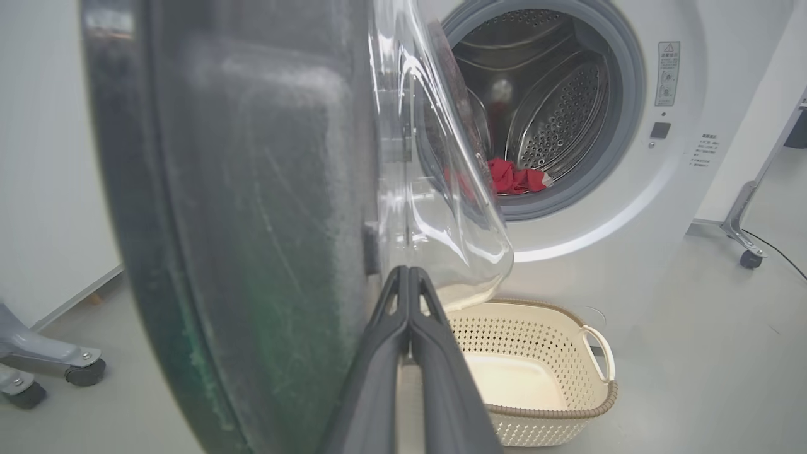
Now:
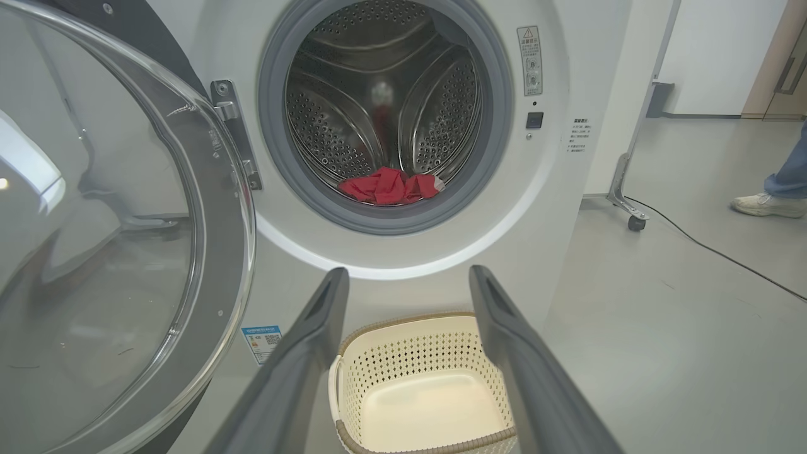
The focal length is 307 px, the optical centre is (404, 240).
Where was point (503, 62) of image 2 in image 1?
[638, 72]
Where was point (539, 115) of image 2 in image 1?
[666, 125]
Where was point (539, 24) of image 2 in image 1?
[682, 40]
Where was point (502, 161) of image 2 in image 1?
[618, 165]
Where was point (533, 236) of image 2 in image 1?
[635, 244]
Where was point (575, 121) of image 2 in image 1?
[703, 136]
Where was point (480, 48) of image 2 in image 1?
[617, 58]
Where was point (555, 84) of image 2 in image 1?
[688, 97]
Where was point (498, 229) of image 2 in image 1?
[600, 231]
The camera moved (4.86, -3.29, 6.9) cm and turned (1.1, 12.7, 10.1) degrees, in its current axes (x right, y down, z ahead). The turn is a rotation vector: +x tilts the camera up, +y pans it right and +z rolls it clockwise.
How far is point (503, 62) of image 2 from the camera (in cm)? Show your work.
Same point in image 1: (638, 72)
Lens distortion: too large to triangulate
Depth ~ 36.9 cm
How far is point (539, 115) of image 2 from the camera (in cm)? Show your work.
Same point in image 1: (666, 125)
Lens distortion: too large to triangulate
Depth ~ 40.2 cm
